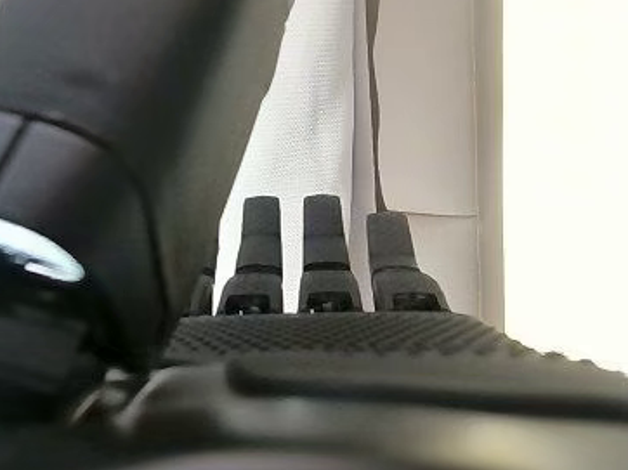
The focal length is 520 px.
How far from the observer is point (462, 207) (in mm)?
538

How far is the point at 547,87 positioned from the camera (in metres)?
0.620

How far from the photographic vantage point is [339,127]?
472 mm

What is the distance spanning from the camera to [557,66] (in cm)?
60.7

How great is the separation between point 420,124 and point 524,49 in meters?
0.198

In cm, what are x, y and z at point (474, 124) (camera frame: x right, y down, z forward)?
(14.8, -10.5, 50.5)

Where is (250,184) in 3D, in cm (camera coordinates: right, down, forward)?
(-5.6, -4.5, 46.2)

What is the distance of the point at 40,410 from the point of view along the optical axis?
5.1 cm

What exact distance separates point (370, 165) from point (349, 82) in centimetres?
9.4

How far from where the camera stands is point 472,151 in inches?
20.36

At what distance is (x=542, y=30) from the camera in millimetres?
600

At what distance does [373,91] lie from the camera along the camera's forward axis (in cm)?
50.4

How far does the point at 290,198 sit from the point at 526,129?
329 mm

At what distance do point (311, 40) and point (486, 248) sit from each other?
27.4 centimetres

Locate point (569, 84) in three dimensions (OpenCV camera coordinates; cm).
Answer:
(27.9, -16.9, 60.9)

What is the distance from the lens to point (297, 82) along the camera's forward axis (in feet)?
1.452
